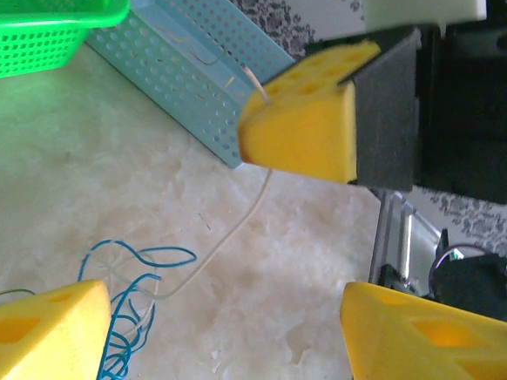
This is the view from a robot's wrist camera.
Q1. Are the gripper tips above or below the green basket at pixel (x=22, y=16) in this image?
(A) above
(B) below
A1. (B)

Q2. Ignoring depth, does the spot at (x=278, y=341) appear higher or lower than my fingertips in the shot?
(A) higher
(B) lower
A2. (B)

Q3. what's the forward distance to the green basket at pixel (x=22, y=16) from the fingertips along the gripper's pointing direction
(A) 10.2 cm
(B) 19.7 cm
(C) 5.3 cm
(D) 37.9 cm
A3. (B)

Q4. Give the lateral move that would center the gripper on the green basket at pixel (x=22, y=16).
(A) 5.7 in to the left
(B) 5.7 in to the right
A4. (A)

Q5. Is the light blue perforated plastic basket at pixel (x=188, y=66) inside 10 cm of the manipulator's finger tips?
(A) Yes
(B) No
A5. (B)

